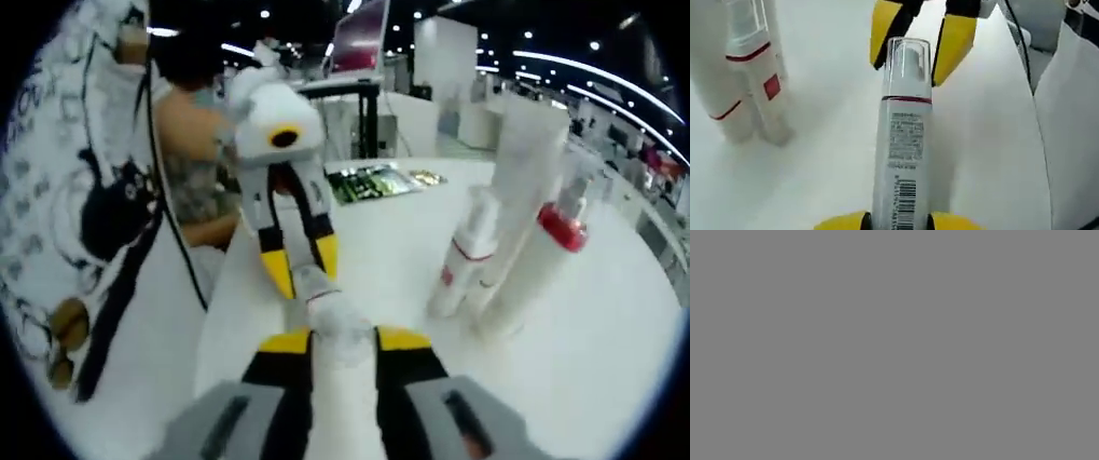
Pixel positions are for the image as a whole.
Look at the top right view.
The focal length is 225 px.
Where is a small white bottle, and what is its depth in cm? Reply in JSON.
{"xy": [770, 96], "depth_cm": 15.1}
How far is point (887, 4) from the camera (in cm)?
15.0
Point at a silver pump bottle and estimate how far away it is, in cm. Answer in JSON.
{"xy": [900, 160], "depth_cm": 10.9}
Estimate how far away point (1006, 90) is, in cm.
25.2
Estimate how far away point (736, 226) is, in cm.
11.0
